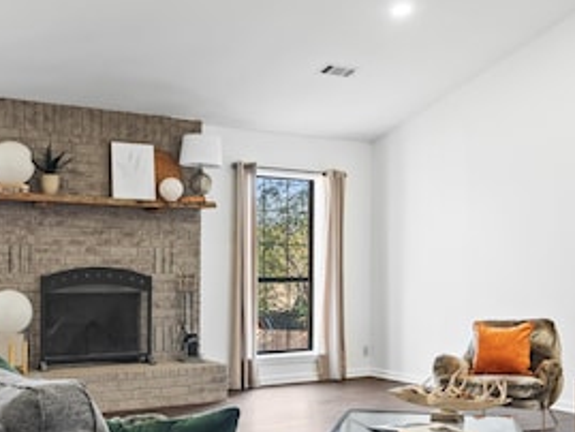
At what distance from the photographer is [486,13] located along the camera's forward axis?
6965mm

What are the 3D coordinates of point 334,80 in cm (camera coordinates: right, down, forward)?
(42, -118, 777)

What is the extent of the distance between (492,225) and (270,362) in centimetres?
258

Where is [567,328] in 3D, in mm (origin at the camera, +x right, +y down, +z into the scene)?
(2324, 930, 7152)

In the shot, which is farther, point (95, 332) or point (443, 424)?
point (95, 332)

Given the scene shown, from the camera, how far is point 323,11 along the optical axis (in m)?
6.57

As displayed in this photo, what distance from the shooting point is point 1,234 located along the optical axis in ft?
24.0

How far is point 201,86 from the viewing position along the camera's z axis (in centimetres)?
760

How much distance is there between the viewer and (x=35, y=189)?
7441 millimetres

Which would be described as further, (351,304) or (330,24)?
(351,304)

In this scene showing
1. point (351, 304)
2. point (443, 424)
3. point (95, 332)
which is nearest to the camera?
point (443, 424)

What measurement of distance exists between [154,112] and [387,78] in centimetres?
211

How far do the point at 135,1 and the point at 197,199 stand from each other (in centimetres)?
228

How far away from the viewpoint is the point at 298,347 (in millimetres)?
9125

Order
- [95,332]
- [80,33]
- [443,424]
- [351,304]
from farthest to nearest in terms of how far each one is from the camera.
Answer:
[351,304] → [95,332] → [80,33] → [443,424]

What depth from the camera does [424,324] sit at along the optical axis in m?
8.72

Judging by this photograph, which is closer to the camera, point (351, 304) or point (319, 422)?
point (319, 422)

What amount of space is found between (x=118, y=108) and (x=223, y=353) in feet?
8.11

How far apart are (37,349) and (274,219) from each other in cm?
279

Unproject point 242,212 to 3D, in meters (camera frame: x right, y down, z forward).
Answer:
(-0.42, -0.03, 8.50)

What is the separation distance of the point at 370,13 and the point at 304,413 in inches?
124

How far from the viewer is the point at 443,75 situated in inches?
317

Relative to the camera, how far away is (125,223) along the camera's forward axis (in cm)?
790
